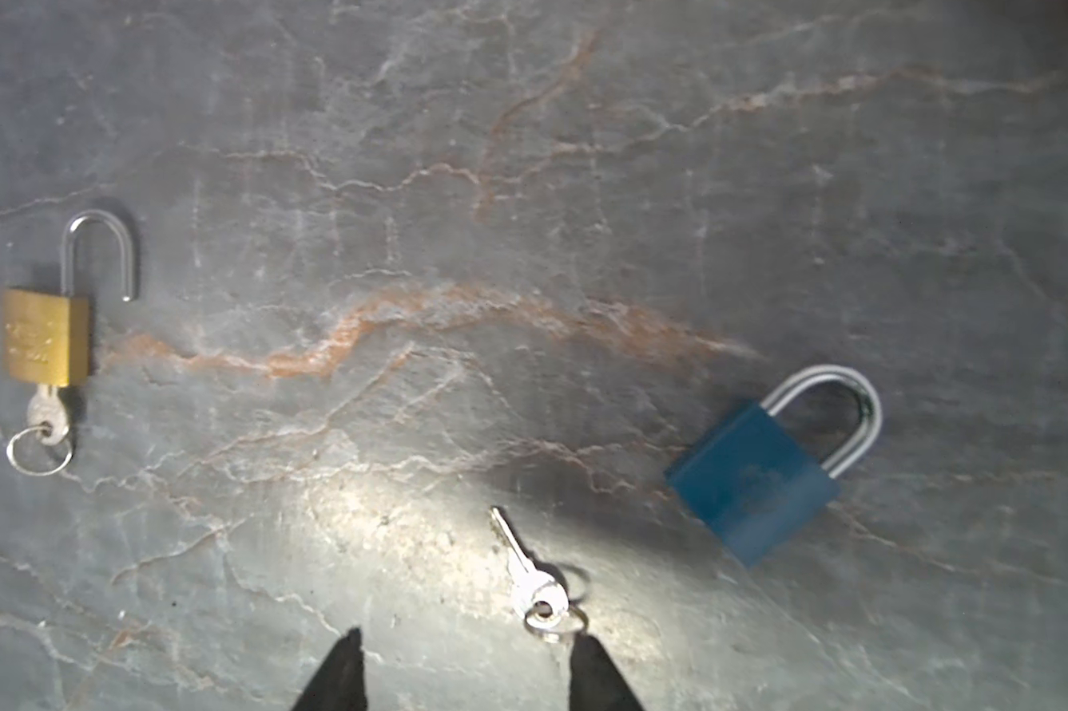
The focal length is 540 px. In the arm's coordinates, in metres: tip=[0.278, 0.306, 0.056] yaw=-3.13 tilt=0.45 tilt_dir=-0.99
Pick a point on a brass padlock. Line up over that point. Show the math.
Brass padlock: at (44, 329)
Spot straight below the gripper: (502, 554)
Offset right in the picture ≈ -0.129 m
Offset up in the picture ≈ 0.053 m
Picture right, in the arm's axes = (cos(yaw), sin(yaw)) = (cos(-3.13), sin(-3.13)) = (-1.000, -0.012)
Picture up, in the arm's axes = (-sin(yaw), cos(yaw)) = (0.012, -1.000)
Move = offset right * picture right + offset up * picture up = -0.129 * (-1.000, -0.012) + 0.053 * (0.012, -1.000) = (0.130, -0.051) m
Goal = tip + move = (0.278, 0.306) + (0.130, -0.051) = (0.408, 0.255) m
Distance to move = sqrt(0.130^2 + (-0.051)^2) = 0.140 m
Already lined up (within 0.02 m)? 0.140 >= 0.02, so no
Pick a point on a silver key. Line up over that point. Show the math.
Silver key: at (539, 599)
Spot straight below the gripper: (502, 554)
Offset right in the picture ≈ 0.010 m
Offset up in the picture ≈ -0.010 m
Picture right, in the arm's axes = (cos(yaw), sin(yaw)) = (cos(-3.13), sin(-3.13)) = (-1.000, -0.012)
Picture up, in the arm's axes = (-sin(yaw), cos(yaw)) = (0.012, -1.000)
Move = offset right * picture right + offset up * picture up = 0.010 * (-1.000, -0.012) + (-0.010) * (0.012, -1.000) = (-0.010, 0.010) m
Goal = tip + move = (0.278, 0.306) + (-0.010, 0.010) = (0.268, 0.316) m
Distance to move = sqrt((-0.010)^2 + 0.010^2) = 0.014 m
Already lined up (within 0.02 m)? 0.014 < 0.02, so yes
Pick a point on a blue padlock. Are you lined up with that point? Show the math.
Blue padlock: at (747, 475)
Spot straight below the gripper: (502, 554)
Offset right in the picture ≈ 0.053 m
Offset up in the picture ≈ 0.026 m
Picture right, in the arm's axes = (cos(yaw), sin(yaw)) = (cos(-3.13), sin(-3.13)) = (-1.000, -0.012)
Picture up, in the arm's axes = (-sin(yaw), cos(yaw)) = (0.012, -1.000)
Move = offset right * picture right + offset up * picture up = 0.053 * (-1.000, -0.012) + 0.026 * (0.012, -1.000) = (-0.053, -0.027) m
Goal = tip + move = (0.278, 0.306) + (-0.053, -0.027) = (0.225, 0.279) m
Distance to move = sqrt((-0.053)^2 + (-0.027)^2) = 0.059 m
Lined up (within 0.02 m)? 0.059 >= 0.02, so no
